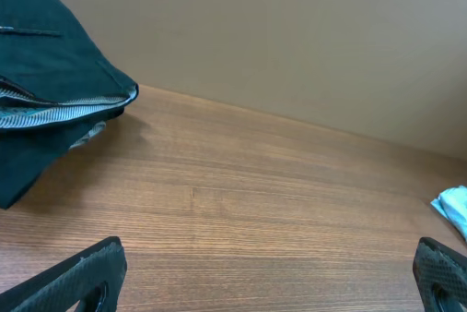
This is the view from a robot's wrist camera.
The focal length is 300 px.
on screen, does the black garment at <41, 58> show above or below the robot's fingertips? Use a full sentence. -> The black garment at <41, 58> appears above the robot's fingertips in the image.
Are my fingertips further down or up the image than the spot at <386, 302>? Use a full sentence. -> In the image, the fingertips appear further up.
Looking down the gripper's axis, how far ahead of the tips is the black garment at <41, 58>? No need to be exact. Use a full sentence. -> Only counting the approach direction, the black garment at <41, 58> is forward of the fingertip plane by 9 inches.
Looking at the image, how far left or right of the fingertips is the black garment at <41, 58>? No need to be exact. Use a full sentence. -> The side offset from the fingertips to the black garment at <41, 58> works out to 9 inches to the left.
